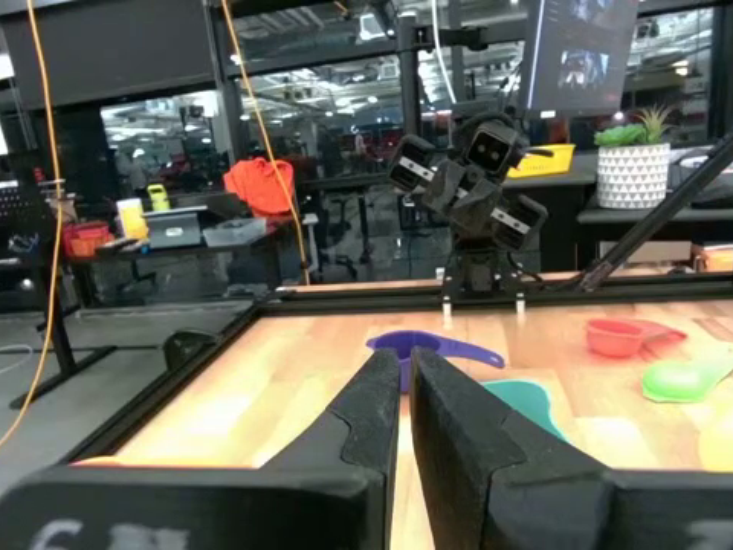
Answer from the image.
Straight-line distance, the spot at pixel (483, 310) to the spot at pixel (301, 255), in m? Just the number.
1.87
the camera and the spot at pixel (483, 310) less than 0.3 m apart? Write 1 for yes and 0 for no.
0
From where the camera is, is the spot at pixel (373, 236) the more distant one compared to the spot at pixel (190, 428)? Write 1 for yes and 0 for no.
1
What's the camera depth reading for the spot at pixel (219, 101), in m? Just the number.
3.55
From where the camera stands, is the spot at pixel (206, 353) or the spot at pixel (301, 255) closer?
spot at pixel (206, 353)
